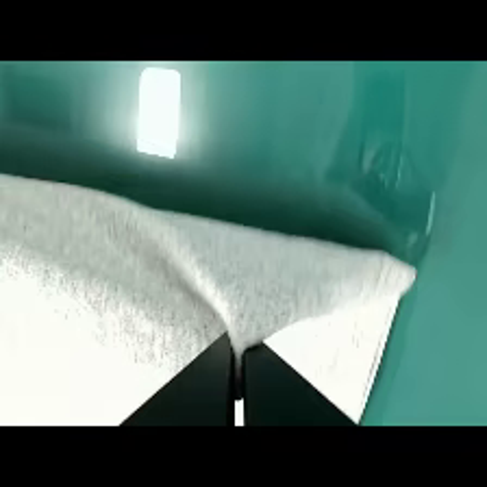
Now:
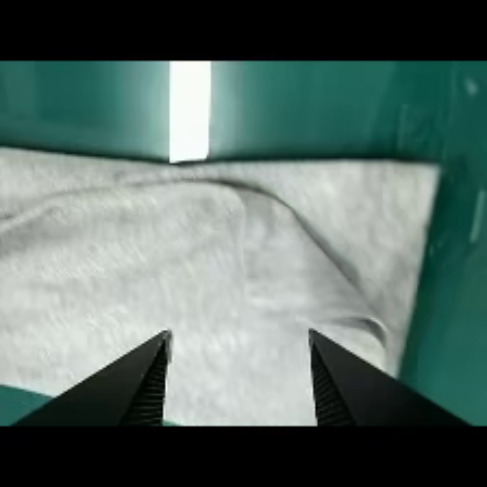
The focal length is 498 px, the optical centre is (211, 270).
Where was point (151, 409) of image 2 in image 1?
on the gripper
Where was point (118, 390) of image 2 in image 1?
on the gripper
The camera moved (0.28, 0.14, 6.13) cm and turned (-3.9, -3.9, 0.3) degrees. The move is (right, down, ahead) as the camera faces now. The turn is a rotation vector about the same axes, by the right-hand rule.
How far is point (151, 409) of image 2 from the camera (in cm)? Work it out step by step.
In image 1: it moves with the camera, so can't triangulate
Depth by eye ~ 14.6 cm
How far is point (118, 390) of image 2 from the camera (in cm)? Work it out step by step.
In image 1: it moves with the camera, so can't triangulate
Depth by eye ~ 11.9 cm
